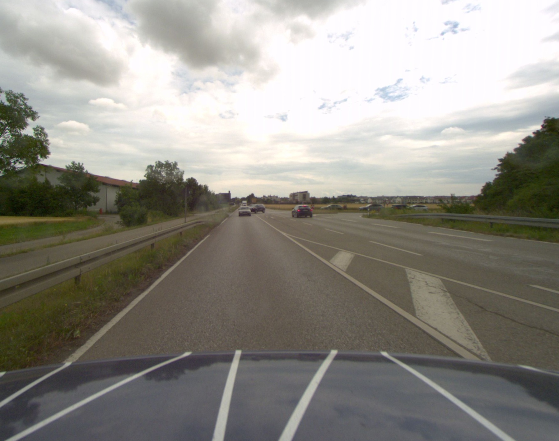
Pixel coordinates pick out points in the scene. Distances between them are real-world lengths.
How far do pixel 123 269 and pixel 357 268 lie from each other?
565 cm

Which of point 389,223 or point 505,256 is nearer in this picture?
point 505,256

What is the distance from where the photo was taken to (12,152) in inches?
308

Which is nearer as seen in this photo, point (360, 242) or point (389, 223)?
point (360, 242)

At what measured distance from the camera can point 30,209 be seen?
40.7 m

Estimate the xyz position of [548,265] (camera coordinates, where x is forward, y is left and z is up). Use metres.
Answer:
(7.85, -6.28, -1.05)

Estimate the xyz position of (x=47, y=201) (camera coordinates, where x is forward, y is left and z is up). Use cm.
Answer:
(3878, 3597, 289)

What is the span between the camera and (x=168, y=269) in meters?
7.09

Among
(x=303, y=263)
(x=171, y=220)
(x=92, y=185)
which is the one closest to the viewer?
(x=303, y=263)

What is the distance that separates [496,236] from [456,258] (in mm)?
6270

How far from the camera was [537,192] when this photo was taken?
18.5 meters

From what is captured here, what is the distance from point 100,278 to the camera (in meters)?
5.15

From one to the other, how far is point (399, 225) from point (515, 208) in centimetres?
685

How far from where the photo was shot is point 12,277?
6.54 m

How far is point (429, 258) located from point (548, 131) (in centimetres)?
3020

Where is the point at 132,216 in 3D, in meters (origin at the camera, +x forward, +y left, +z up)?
(23.46, 13.22, 0.31)

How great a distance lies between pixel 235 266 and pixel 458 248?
7810 millimetres

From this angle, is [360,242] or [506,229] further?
[506,229]

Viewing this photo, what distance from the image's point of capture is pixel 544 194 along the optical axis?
1843cm

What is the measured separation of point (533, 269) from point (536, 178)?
16017mm

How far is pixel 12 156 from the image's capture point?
779 cm

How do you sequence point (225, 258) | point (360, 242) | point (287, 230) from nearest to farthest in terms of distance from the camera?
point (225, 258), point (360, 242), point (287, 230)

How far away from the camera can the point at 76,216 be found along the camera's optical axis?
3514 centimetres
